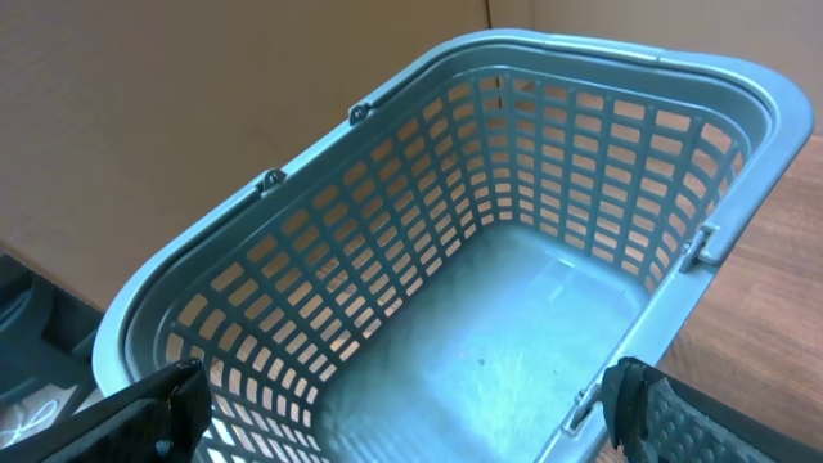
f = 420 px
How far across, left or right, is the grey basket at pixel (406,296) from the jaws? Left 0.007 m
How much reach is still needed along the approach axis to get level with the grey basket? 0.351 m
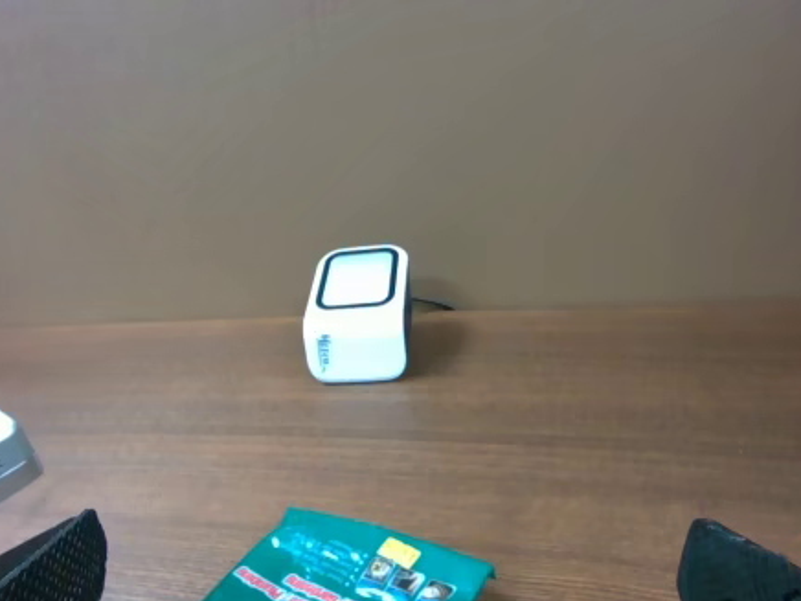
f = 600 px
How far across, left or right, is the green pouch from the jaws? Left 0.025 m
How much reach is still needed along the approach axis to get level with the green pouch? 0.146 m
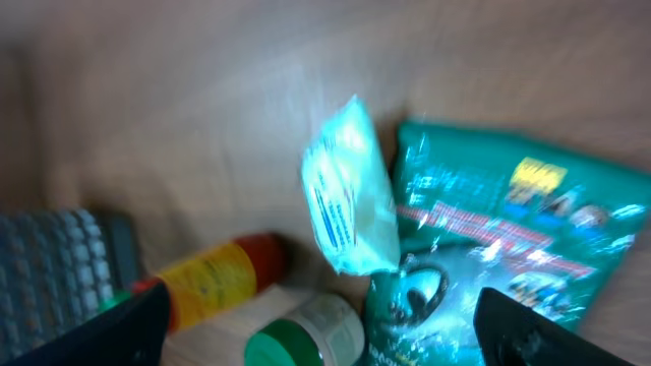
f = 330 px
How far across, left or right, is the green pouch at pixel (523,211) from the jaws? Right 0.117 m
How much reach is still needed along the approach axis to get level with the bottle at pixel (218,279)? 0.136 m
